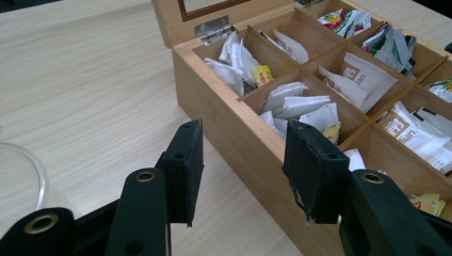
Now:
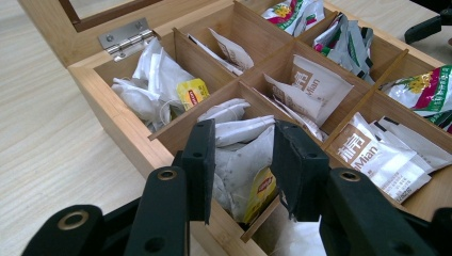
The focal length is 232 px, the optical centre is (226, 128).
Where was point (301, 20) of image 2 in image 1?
[351, 27]
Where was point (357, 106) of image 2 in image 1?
[399, 97]
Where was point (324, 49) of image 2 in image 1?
[372, 50]
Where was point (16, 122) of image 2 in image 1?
[112, 91]
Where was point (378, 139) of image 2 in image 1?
[416, 125]
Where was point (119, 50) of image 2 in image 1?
[207, 38]
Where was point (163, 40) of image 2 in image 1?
[240, 33]
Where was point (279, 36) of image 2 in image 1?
[332, 38]
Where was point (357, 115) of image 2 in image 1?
[398, 104]
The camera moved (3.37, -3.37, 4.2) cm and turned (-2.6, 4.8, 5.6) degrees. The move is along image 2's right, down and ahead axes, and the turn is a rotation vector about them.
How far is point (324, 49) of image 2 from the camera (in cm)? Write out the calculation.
In image 1: (372, 50)
Lens distortion: small
Without the rotation = (372, 50) rotated by (2.6, -4.8, -5.6) degrees = (340, 29)
Parallax in y = 29 - 49 = -20 px
Pixels from centre = 29 - 128 = -99 px
Depth = (focal length * move down - pixels from centre * move ahead) / parallax = (232 * (-3.37) - (-99) * 4.2) / (-20) = (-781.84 - (-415.8)) / (-20) = -366.04 / (-20) = 18.3 cm
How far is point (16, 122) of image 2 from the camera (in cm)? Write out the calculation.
In image 1: (112, 91)
Lens distortion: small
Without the rotation = (112, 91) rotated by (2.6, -4.8, -5.6) degrees = (82, 91)
Parallax in x = 82 - 16 = 66 px
Pixels from centre = 82 - 226 = -144 px
Depth = (focal length * move right - pixels from centre * move ahead) / parallax = (232 * 3.37 - (-144) * 4.2) / 66 = (781.84 - (-604.8)) / 66 = 1386.64 / 66 = 21.0 cm
